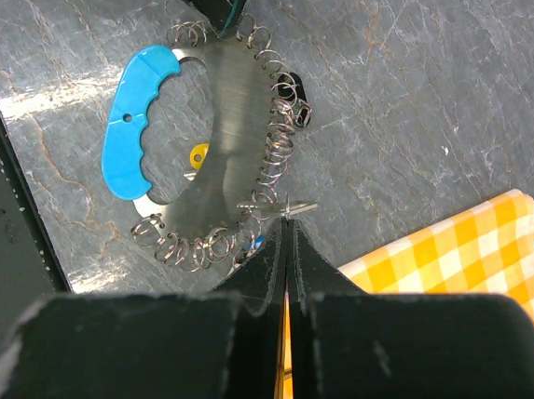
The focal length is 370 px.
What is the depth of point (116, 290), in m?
0.264
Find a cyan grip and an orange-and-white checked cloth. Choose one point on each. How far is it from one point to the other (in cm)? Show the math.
Cyan grip: pixel (155, 63), depth ≈ 27.0 cm
Orange-and-white checked cloth: pixel (486, 249), depth ≈ 37.6 cm
Difference across the image ≈ 34.3 cm
Depth difference = 37.6 - 27.0 = 10.6 cm
Distance = √(difference across the image² + depth difference²) = √(34.3² + 10.6²) = 35.9 cm
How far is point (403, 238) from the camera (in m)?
0.345
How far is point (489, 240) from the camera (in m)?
0.376
